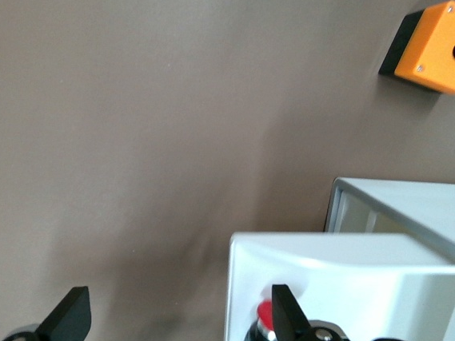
Prompt: you're the gripper. is the red cap at (265, 320) less than 0.3 m from your fingertips? Write 1 for yes and 0 for no.
Response: 1

